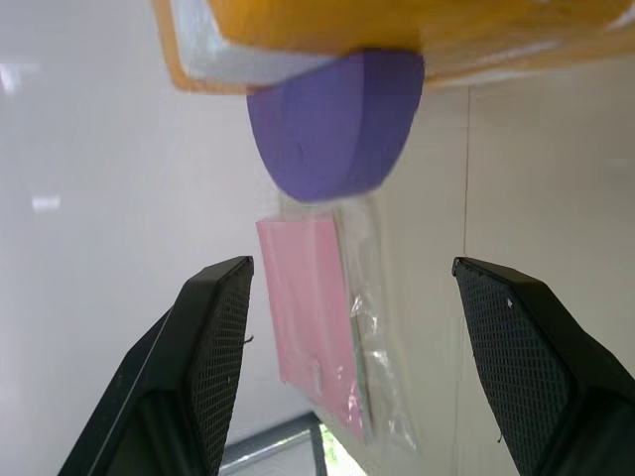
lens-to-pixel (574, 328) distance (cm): 7
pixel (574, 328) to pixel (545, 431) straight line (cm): 2
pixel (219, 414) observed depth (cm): 7
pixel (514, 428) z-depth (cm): 7
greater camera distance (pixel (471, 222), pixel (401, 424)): pixel (401, 424)
